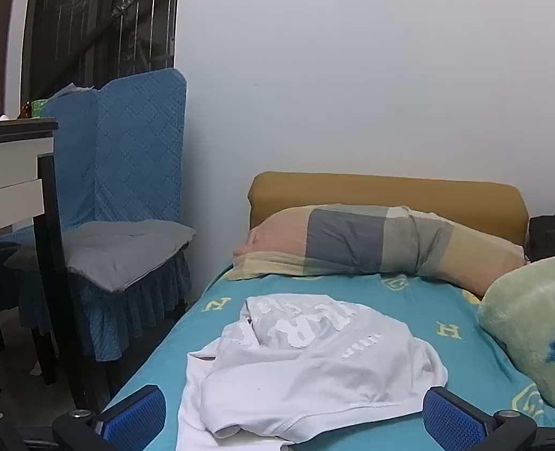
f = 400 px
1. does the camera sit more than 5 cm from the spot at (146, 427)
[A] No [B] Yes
B
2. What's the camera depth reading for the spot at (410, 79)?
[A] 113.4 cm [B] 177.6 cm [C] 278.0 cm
A
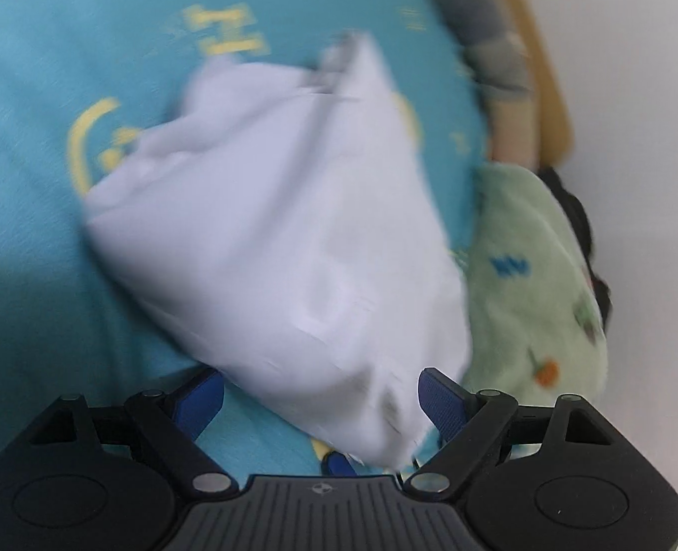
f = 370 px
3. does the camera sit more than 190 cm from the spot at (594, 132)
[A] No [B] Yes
A
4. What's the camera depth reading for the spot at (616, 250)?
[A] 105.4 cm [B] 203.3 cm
A
